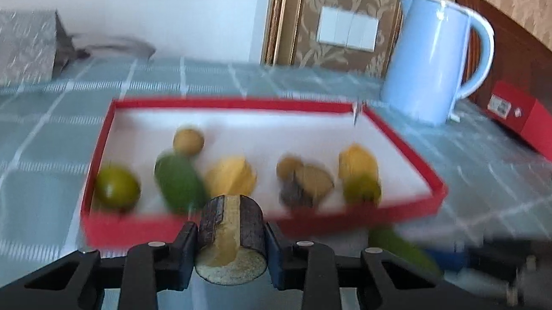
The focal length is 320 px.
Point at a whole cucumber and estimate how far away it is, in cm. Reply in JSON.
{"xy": [183, 189], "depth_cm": 20.6}
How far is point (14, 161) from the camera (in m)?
0.264
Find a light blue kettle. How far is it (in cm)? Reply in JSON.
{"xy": [422, 85], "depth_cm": 48.6}
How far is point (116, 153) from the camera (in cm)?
29.3
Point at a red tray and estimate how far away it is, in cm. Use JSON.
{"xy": [262, 130], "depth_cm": 36.8}
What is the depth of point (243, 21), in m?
0.746
